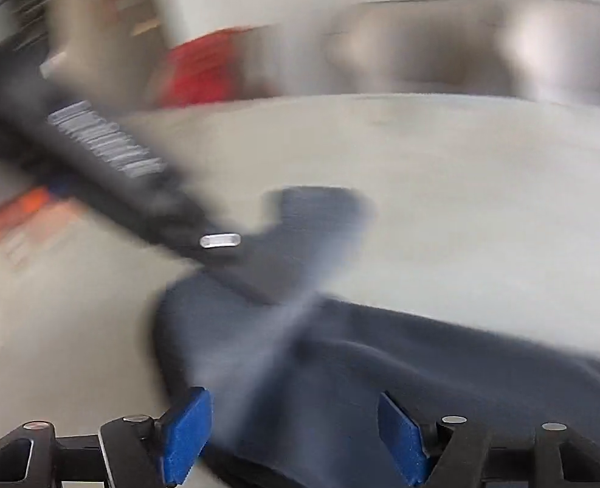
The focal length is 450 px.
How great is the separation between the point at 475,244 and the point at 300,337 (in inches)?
6.64

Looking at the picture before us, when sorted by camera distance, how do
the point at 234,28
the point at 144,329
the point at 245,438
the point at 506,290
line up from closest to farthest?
the point at 245,438 → the point at 506,290 → the point at 144,329 → the point at 234,28

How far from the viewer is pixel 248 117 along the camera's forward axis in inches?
32.37

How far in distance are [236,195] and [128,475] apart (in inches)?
18.87

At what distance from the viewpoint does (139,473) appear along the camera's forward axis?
69 millimetres

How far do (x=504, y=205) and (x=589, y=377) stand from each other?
21.9 cm

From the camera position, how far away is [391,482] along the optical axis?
170 millimetres

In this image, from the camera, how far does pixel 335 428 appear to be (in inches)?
8.50

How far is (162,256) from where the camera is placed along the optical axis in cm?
45.4

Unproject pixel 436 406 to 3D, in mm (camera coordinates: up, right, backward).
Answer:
(-82, 70, -214)

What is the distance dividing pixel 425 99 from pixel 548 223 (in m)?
0.403

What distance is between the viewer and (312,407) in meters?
0.234

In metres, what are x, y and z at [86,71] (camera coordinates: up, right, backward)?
(1.241, -1.474, -2.775)

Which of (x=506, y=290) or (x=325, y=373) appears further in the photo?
(x=506, y=290)

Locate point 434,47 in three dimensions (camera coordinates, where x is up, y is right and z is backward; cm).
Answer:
(54.5, 36.3, -112.8)

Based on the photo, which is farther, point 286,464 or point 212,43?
point 212,43

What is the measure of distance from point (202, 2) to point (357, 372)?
188.1 cm

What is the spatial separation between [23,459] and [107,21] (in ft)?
11.307

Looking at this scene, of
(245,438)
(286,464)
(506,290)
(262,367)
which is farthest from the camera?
(506,290)

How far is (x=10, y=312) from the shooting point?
445mm

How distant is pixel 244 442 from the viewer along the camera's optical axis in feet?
0.743

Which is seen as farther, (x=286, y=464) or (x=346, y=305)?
(x=346, y=305)

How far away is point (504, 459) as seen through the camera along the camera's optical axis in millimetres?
79
